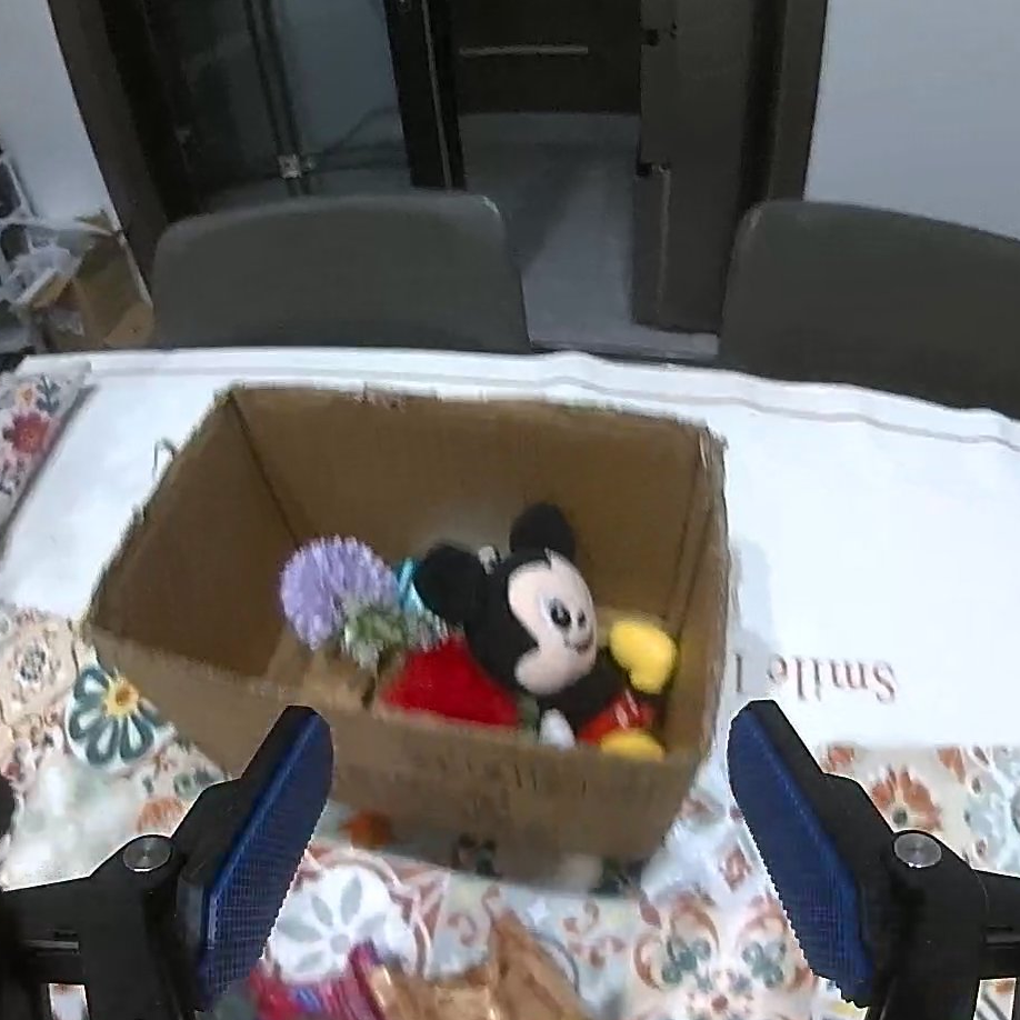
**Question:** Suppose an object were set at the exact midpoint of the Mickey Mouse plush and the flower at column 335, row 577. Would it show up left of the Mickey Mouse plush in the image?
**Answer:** yes

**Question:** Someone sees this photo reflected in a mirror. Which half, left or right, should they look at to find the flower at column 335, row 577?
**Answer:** right

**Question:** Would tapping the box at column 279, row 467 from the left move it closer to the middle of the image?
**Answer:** yes

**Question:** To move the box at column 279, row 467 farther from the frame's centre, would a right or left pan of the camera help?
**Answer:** right

